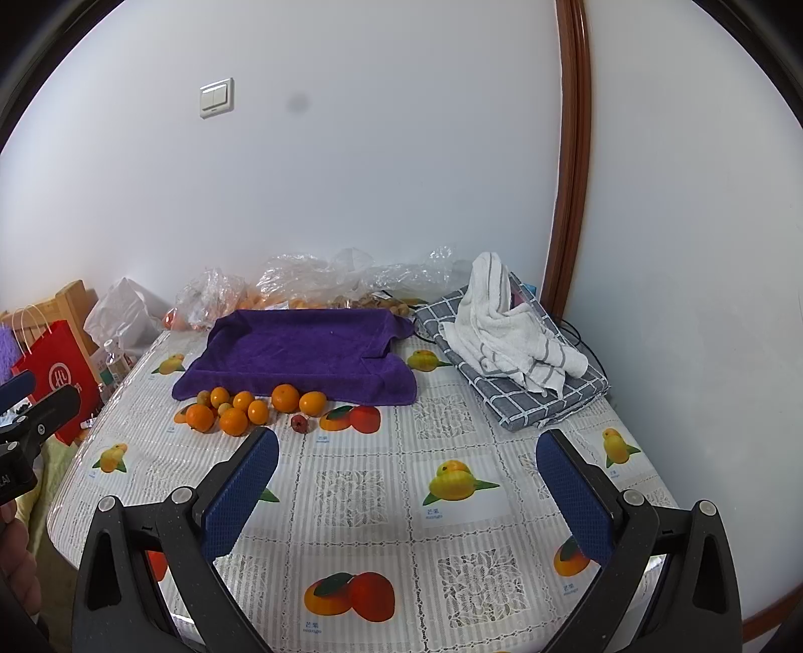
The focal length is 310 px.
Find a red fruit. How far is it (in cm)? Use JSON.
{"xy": [364, 418], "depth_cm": 40.7}
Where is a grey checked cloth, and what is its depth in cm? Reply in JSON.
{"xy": [517, 409], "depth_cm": 38.5}
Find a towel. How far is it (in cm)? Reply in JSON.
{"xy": [503, 341], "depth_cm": 44.7}
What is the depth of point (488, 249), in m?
0.680
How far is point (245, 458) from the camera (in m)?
0.085
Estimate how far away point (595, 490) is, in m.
0.067
